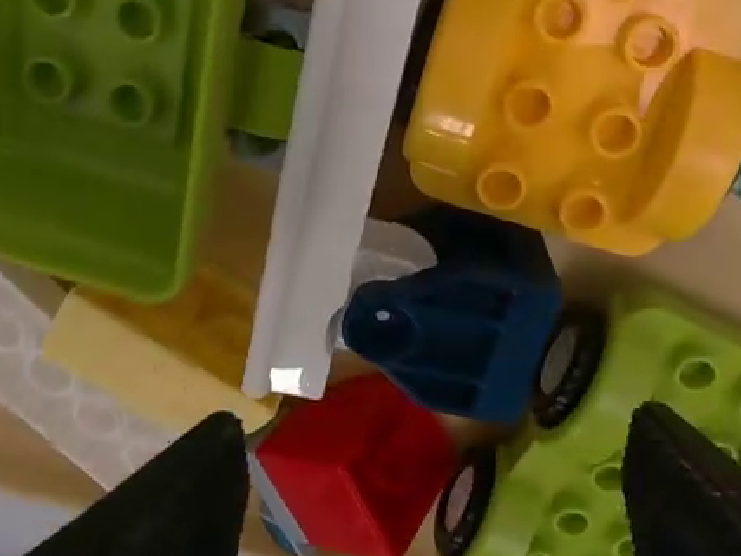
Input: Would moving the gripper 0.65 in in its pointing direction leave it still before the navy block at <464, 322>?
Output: Yes
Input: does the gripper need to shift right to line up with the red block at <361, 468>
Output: No
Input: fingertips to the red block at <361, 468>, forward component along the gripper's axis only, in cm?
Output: 4.4 cm
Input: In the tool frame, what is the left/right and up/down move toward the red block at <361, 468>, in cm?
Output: Left 1.8 cm, then down 5.3 cm
